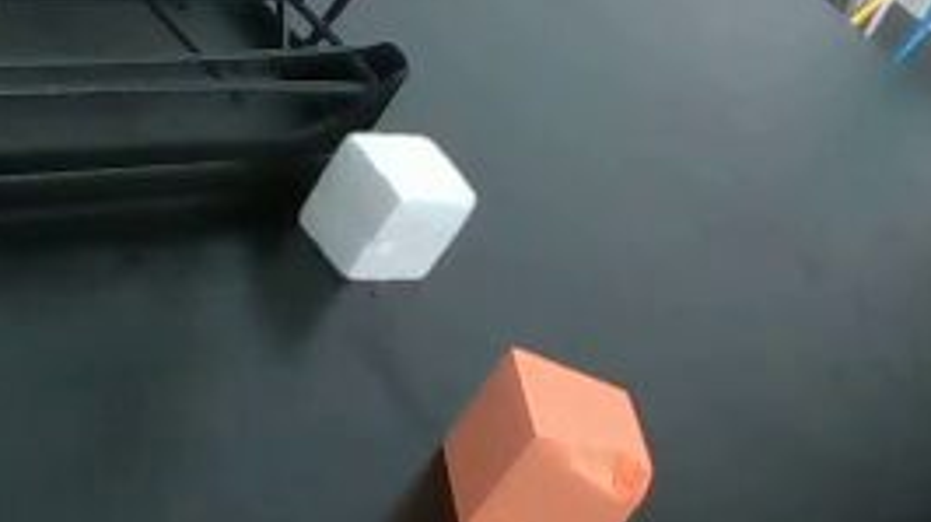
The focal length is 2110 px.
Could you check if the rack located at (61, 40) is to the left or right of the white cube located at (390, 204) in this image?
Left.
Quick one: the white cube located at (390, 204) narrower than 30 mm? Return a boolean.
False
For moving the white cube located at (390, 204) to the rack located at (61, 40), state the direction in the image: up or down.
Up.
